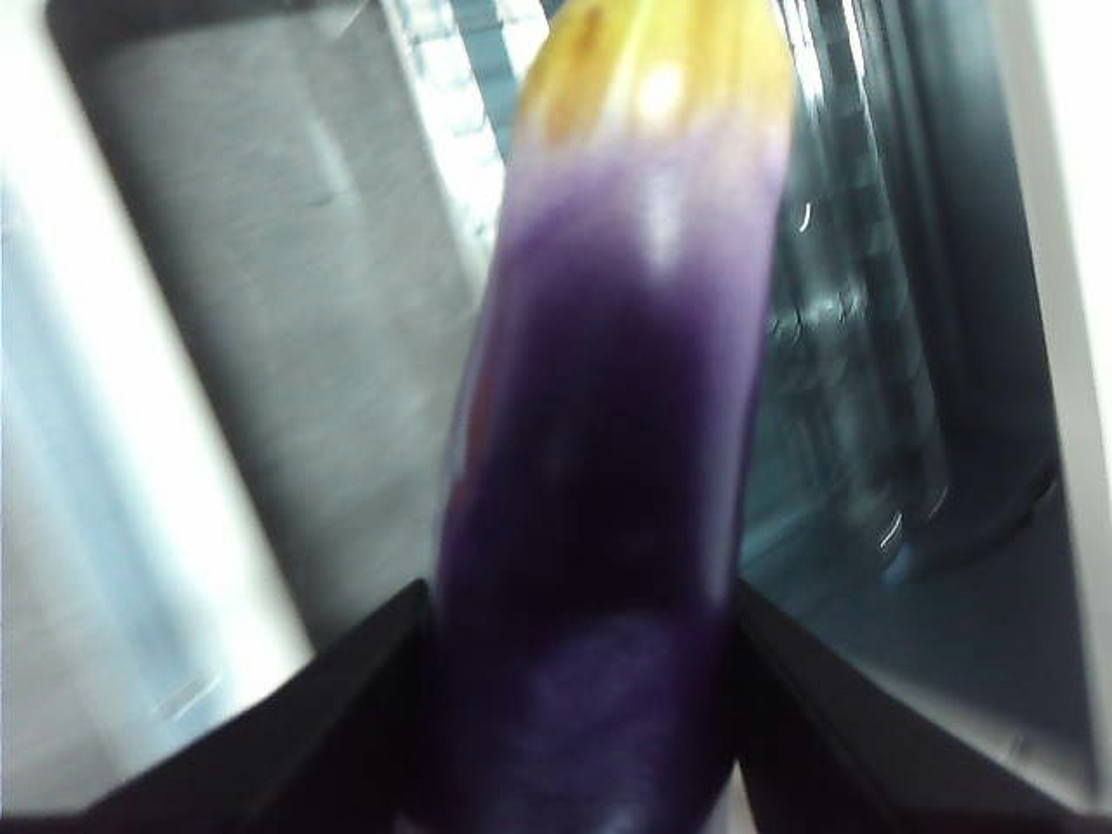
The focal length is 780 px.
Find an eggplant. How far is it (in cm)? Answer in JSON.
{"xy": [584, 581], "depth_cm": 8.7}
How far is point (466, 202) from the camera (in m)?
0.279
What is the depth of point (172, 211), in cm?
23.1
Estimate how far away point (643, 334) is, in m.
0.088
